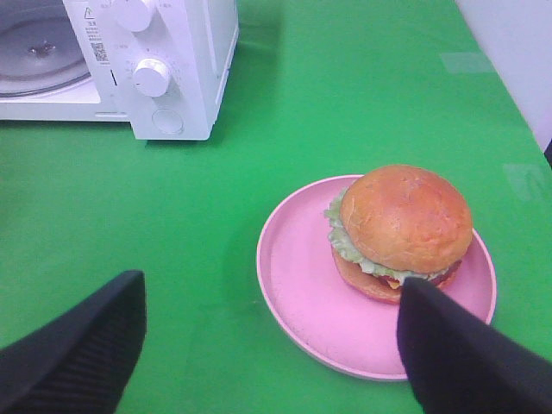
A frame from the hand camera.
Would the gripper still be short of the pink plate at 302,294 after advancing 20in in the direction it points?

No

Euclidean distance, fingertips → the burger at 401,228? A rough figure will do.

About 0.21m

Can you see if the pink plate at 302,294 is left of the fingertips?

No

